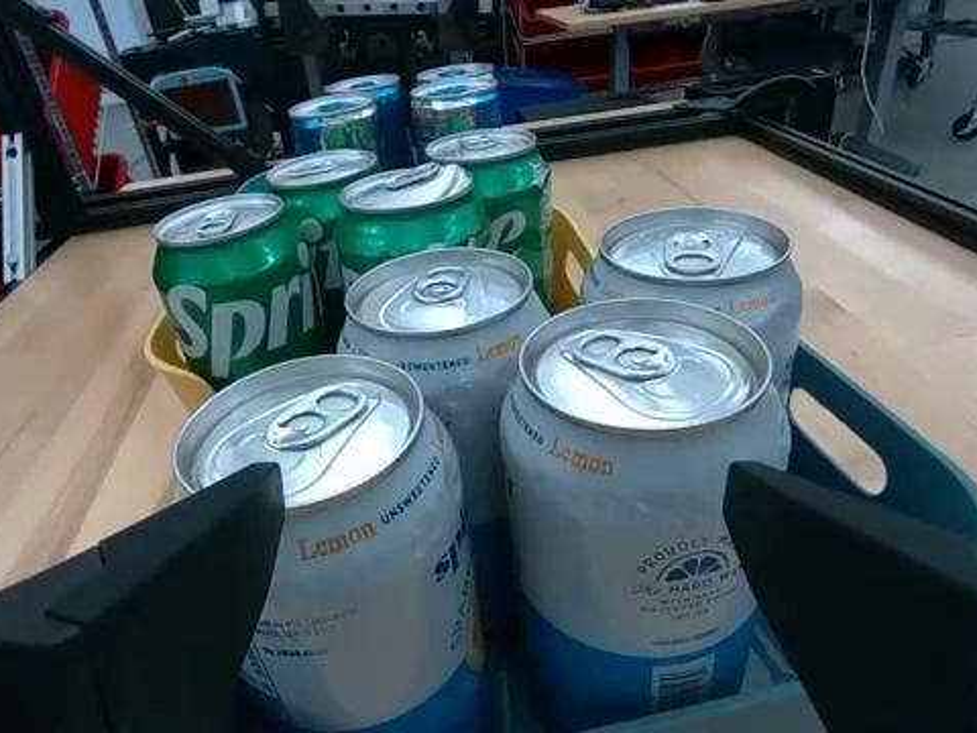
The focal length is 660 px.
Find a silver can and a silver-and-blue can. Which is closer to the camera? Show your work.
Silver can: pixel (693, 255), depth ≈ 19.1 cm
Silver-and-blue can: pixel (381, 84), depth ≈ 41.2 cm
Compare the depths: 19.1 < 41.2
Answer: silver can
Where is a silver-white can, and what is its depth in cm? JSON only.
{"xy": [444, 308], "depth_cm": 18.3}
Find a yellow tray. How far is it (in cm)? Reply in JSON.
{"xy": [163, 355], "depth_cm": 28.5}
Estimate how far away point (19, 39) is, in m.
0.60
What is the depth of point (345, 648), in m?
0.14
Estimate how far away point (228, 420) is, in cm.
15.1
